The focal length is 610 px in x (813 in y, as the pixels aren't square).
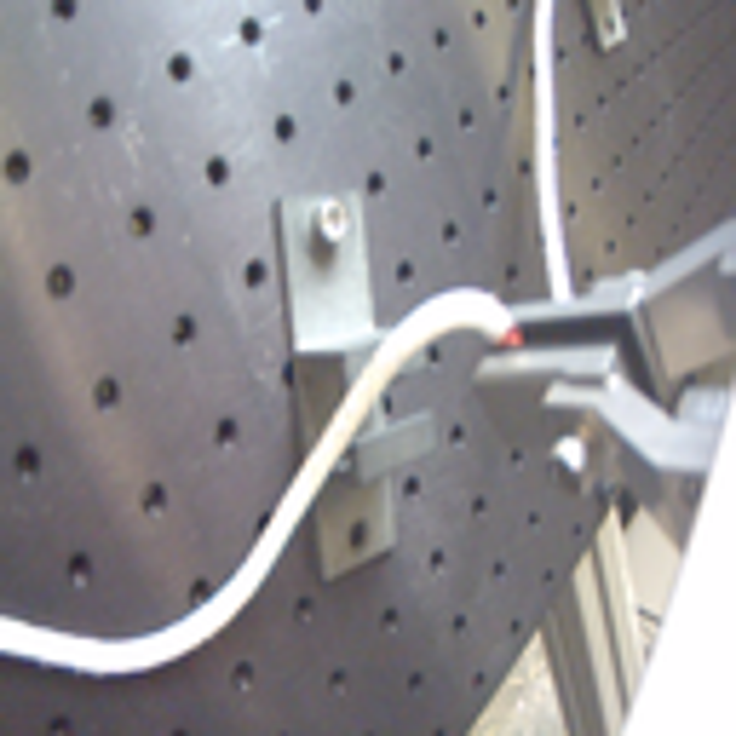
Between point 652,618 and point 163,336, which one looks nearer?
point 163,336

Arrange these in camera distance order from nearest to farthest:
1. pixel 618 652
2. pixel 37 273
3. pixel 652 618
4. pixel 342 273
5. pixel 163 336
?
pixel 37 273 → pixel 163 336 → pixel 342 273 → pixel 618 652 → pixel 652 618

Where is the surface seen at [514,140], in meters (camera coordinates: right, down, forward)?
(0.058, -0.072, 0.238)

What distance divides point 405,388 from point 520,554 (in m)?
0.083

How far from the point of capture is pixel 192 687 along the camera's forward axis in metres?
0.159

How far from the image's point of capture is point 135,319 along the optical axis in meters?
0.150

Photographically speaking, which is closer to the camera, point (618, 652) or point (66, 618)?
point (66, 618)

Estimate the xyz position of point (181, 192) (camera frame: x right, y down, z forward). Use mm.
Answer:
(-52, -37, 156)

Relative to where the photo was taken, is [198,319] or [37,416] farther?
[198,319]

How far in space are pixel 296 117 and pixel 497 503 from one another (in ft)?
0.438

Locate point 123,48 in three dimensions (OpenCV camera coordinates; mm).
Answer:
(-67, -65, 145)

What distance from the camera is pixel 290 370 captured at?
0.598 feet

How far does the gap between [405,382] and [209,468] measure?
72 millimetres

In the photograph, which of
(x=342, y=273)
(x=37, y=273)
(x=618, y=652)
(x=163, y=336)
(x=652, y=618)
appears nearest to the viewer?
(x=37, y=273)

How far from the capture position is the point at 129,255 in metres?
0.148

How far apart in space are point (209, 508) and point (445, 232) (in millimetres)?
117

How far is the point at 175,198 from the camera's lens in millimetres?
156

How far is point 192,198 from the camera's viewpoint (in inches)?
6.23

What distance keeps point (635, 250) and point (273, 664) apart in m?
0.239

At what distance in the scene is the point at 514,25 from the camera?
23.8 cm

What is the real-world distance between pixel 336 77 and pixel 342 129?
13 millimetres

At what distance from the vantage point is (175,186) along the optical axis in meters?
0.155

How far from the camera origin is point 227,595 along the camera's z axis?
158 mm
